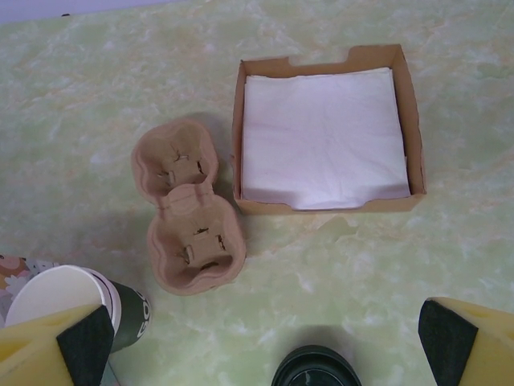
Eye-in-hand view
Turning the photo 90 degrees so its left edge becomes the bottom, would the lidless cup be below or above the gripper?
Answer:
below
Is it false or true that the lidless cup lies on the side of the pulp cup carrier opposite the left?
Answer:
false
